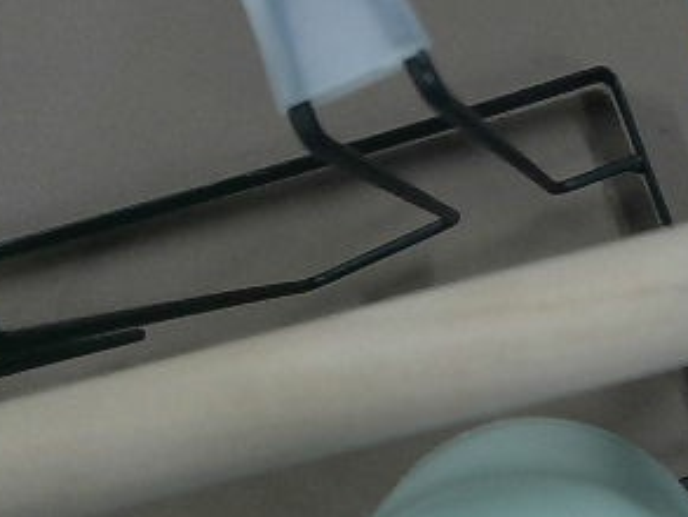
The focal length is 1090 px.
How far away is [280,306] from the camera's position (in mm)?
297

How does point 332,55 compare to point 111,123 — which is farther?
point 111,123

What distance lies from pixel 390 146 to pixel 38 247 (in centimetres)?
10.3

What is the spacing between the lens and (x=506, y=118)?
0.29 meters

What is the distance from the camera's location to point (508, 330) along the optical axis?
0.352ft

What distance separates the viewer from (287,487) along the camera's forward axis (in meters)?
0.29

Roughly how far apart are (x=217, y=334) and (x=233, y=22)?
88mm

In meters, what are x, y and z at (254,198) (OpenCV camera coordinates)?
(-0.024, -0.017, 0.304)

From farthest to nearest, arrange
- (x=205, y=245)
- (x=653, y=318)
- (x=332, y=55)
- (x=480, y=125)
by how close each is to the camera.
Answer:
1. (x=205, y=245)
2. (x=480, y=125)
3. (x=332, y=55)
4. (x=653, y=318)

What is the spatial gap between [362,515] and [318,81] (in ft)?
0.57

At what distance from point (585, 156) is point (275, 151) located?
8.5 cm

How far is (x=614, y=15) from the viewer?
0.943ft

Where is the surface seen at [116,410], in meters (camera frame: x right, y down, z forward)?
(-0.023, 0.015, 0.116)

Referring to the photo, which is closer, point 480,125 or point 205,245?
point 480,125

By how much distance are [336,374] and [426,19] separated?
0.20 m

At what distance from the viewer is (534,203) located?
0.29 m

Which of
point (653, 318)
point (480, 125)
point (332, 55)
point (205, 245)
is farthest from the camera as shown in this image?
point (205, 245)

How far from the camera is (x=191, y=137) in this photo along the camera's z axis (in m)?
0.31

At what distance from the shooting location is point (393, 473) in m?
0.28

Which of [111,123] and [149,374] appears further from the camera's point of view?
[111,123]

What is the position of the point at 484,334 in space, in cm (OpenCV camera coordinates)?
(1.4, 0.8, 10.8)

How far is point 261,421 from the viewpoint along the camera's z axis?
0.11 m

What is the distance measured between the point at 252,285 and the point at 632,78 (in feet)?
0.38
